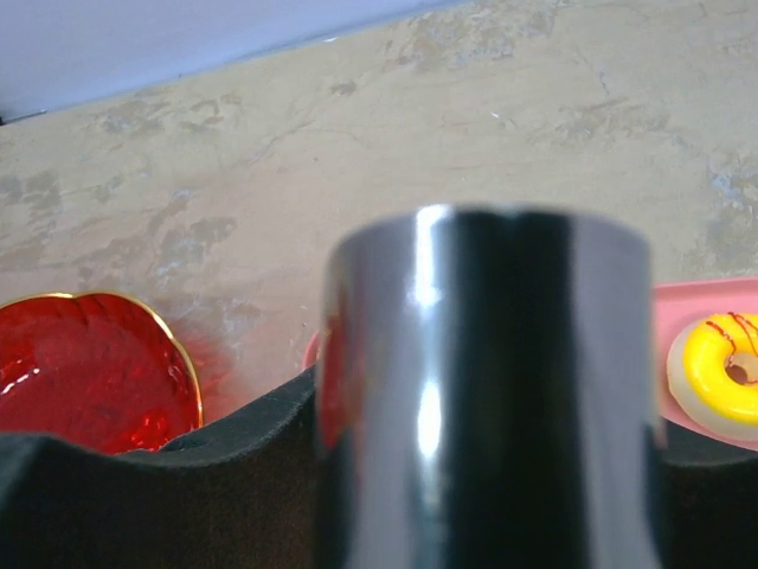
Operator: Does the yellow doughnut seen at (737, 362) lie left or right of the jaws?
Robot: right
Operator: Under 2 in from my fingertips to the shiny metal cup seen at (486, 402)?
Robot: no
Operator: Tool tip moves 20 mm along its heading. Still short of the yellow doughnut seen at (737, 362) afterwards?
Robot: yes
